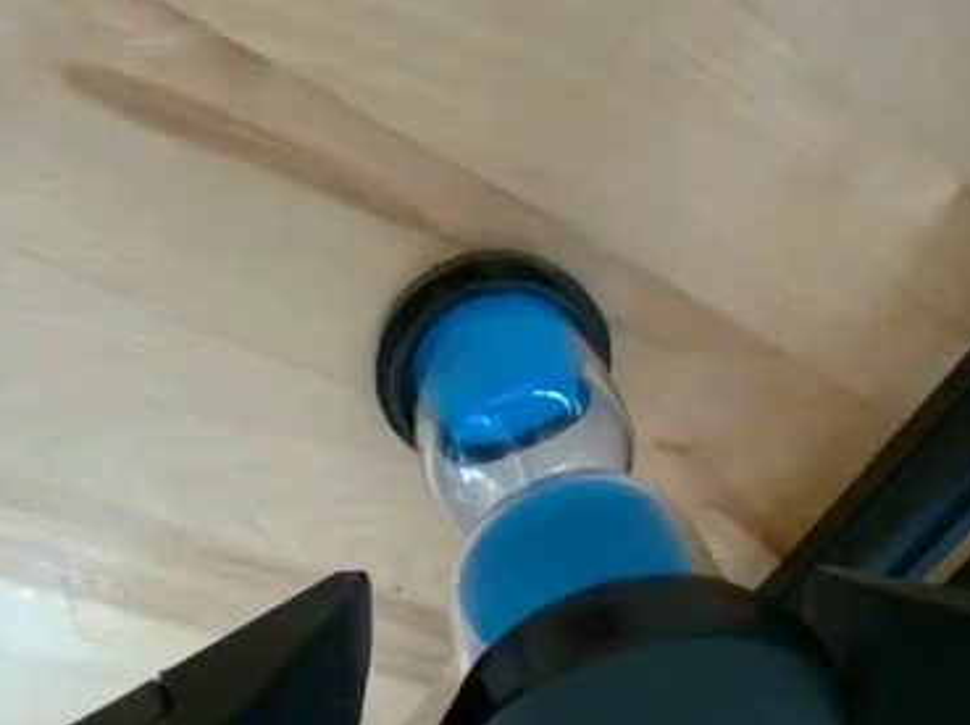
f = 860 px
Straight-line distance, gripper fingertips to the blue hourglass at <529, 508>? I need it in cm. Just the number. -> 1.8
